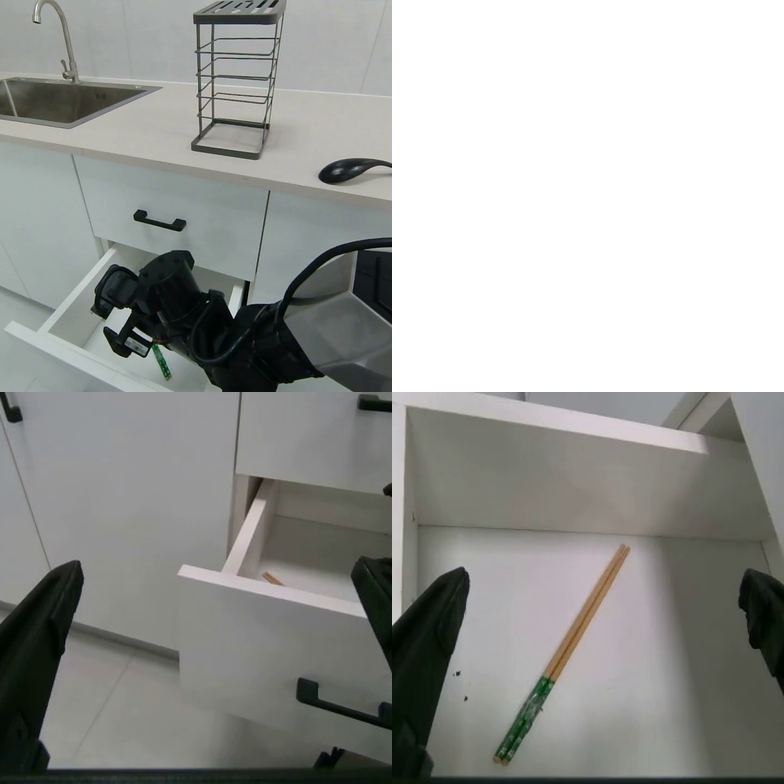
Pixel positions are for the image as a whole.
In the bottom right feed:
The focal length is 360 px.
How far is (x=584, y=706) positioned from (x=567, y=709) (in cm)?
1.5

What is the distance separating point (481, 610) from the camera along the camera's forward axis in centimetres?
30.2

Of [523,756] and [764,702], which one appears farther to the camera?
[764,702]

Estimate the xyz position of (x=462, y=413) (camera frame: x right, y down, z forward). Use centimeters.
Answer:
(-7.4, -10.2, 20.3)

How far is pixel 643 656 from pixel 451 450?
0.24 metres

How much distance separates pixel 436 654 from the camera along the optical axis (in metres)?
0.09

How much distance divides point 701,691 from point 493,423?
0.964 ft

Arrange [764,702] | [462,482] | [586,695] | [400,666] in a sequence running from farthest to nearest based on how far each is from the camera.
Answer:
[764,702]
[586,695]
[462,482]
[400,666]

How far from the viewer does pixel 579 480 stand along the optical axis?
0.27 meters

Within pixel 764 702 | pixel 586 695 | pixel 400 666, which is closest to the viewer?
pixel 400 666

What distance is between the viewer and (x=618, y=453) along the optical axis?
0.25m

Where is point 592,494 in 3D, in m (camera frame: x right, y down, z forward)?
(0.003, -0.077, 0.293)

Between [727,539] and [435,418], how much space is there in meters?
0.33

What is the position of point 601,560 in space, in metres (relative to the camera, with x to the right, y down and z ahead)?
(0.012, -0.028, 0.356)

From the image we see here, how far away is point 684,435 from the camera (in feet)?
0.84

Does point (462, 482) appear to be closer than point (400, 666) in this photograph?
No

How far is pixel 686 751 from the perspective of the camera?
12.62 inches

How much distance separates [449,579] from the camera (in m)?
0.11

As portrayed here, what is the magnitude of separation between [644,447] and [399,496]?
163 millimetres

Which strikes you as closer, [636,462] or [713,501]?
[636,462]

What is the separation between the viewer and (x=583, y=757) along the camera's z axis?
290 mm

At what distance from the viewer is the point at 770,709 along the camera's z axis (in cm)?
36.1

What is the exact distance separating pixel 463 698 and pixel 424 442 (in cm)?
18.8
